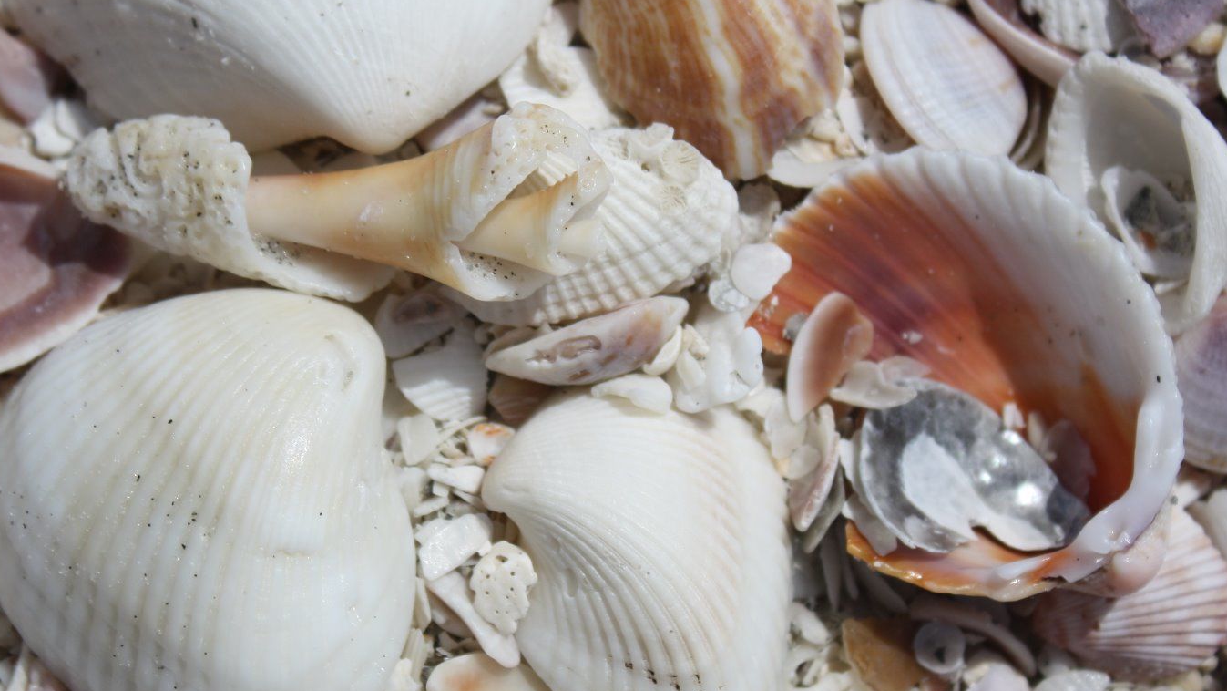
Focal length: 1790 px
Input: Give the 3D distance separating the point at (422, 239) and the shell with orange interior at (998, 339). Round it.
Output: 6 cm
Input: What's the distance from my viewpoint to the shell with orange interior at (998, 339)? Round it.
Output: 17 cm
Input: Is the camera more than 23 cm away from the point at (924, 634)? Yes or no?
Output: no
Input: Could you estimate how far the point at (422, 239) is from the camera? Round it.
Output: 16 cm
